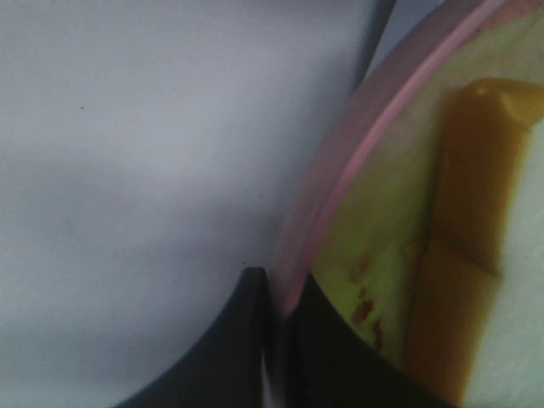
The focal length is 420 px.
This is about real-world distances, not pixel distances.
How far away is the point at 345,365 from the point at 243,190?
0.488 ft

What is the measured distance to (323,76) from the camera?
0.22 metres

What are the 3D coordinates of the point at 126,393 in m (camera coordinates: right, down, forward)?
(-0.072, 0.101, 0.211)

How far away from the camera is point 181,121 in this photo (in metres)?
0.19

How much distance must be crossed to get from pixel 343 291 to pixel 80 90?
12.8 centimetres

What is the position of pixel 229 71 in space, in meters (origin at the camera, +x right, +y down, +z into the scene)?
(-0.020, -0.055, 0.198)

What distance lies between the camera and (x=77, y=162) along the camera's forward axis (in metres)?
0.18

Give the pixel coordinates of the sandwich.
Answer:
[518,281]

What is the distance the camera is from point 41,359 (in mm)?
187

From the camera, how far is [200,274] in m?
0.21

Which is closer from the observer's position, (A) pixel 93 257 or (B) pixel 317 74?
(A) pixel 93 257

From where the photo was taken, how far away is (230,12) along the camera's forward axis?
19.2cm

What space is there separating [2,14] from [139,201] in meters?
0.09

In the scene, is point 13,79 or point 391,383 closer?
point 391,383

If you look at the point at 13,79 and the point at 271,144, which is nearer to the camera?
the point at 13,79

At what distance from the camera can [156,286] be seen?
0.20 m

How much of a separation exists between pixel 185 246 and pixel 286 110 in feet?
0.28

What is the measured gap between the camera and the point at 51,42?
16.3cm

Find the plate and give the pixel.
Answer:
(340,195)
